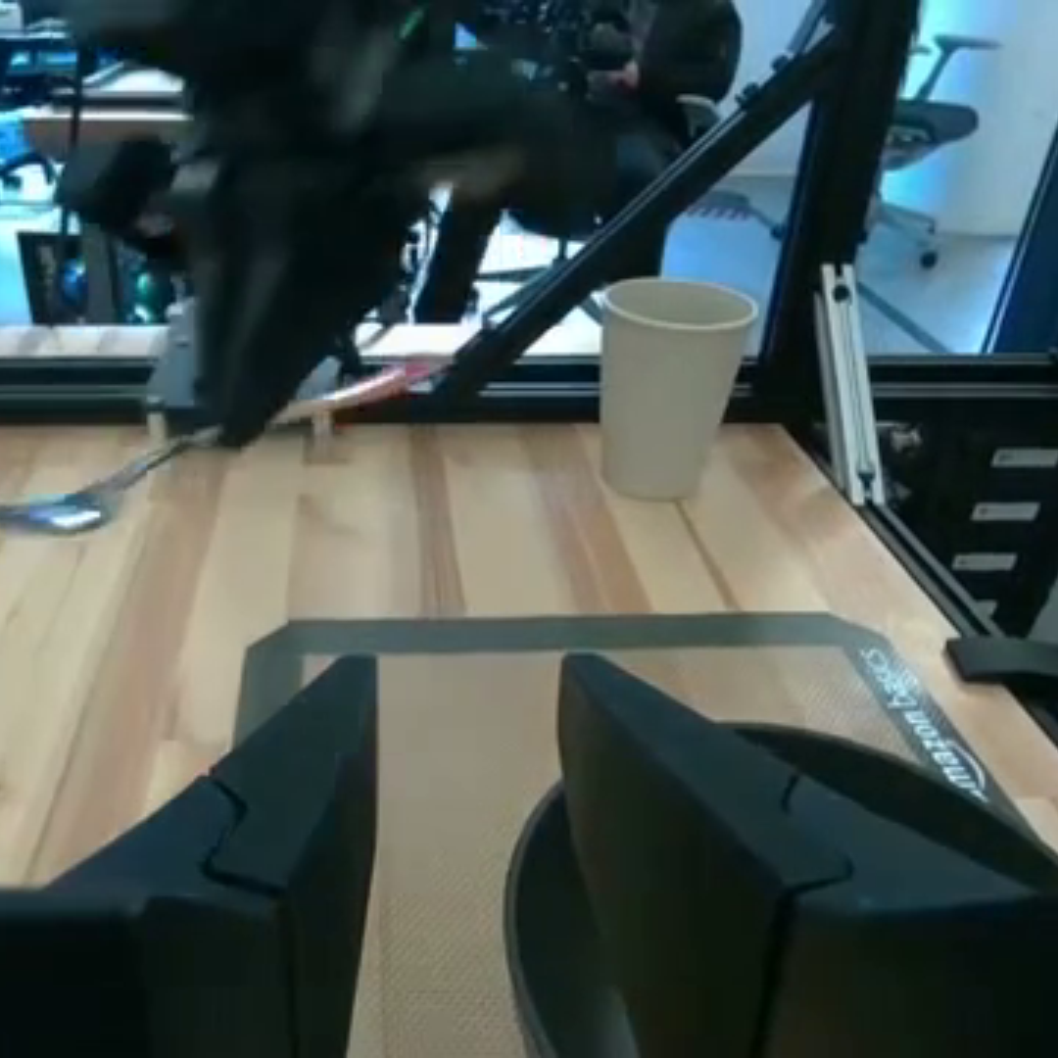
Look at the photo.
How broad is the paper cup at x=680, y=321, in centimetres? 6.7 centimetres
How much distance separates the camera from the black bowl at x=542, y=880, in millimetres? 253 millimetres
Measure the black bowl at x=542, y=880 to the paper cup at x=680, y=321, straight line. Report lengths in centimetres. 38.1 centimetres
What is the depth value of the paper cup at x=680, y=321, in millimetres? 541 millimetres
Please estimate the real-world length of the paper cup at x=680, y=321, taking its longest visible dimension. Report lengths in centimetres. 12.2 centimetres
